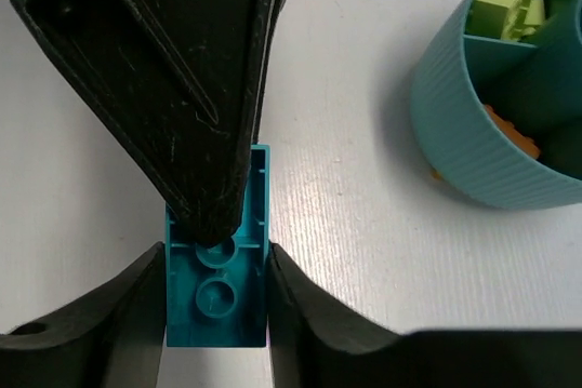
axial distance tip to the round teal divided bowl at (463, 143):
0.102 m
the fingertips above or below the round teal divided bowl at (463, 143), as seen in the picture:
below
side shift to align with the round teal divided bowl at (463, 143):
right 0.137 m
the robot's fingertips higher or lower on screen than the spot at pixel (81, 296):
higher
